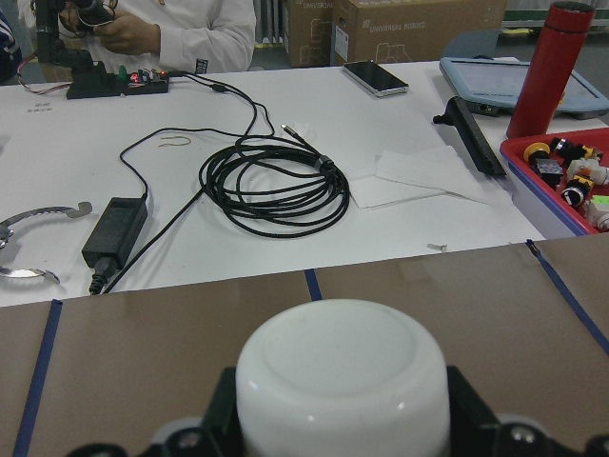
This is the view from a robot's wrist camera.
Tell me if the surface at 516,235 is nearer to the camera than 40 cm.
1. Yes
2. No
2. No
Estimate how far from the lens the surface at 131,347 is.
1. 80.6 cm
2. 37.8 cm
2. 37.8 cm
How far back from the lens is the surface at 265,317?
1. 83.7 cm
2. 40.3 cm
2. 40.3 cm
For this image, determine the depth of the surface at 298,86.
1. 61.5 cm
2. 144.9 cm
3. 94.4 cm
3. 94.4 cm
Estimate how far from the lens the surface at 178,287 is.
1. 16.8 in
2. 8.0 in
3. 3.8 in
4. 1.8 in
1. 16.8 in
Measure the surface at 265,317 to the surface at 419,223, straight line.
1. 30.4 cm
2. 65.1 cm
1. 30.4 cm
